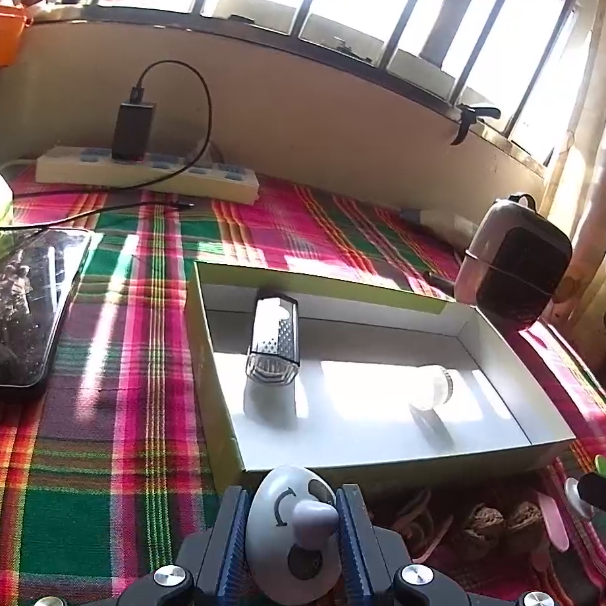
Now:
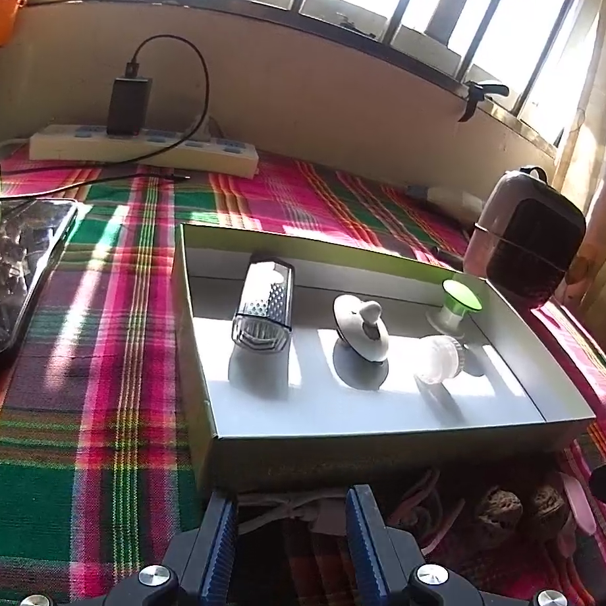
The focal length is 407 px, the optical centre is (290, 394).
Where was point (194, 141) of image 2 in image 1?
[197, 167]
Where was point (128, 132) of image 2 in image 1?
[132, 156]
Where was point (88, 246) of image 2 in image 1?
[104, 278]
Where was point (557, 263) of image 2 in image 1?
[544, 288]
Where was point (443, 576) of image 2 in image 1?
[428, 576]
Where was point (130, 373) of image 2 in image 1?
[154, 404]
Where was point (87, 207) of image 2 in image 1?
[99, 237]
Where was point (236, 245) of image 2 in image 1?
[245, 281]
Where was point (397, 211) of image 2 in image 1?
[391, 234]
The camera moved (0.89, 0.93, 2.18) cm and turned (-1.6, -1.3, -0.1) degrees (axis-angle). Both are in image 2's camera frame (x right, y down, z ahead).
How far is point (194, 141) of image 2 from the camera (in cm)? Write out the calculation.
In image 1: (197, 167)
Lens distortion: too large to triangulate
Depth ≈ 37.6 cm
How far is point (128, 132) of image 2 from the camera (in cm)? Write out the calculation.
In image 1: (132, 156)
Lens distortion: too large to triangulate
Depth ≈ 34.6 cm
